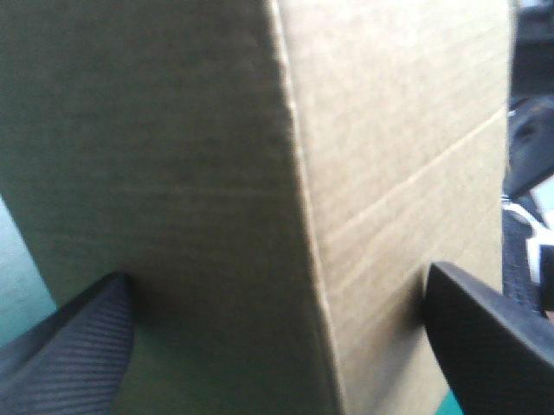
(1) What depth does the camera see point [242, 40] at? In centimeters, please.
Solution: 7.4 centimeters
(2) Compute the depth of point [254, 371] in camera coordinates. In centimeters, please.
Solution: 10.4 centimeters
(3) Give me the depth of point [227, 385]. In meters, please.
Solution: 0.113 meters
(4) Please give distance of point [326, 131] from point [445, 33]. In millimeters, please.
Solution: 60 millimeters
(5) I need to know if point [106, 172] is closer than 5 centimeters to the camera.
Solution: No
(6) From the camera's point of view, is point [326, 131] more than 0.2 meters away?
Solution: No
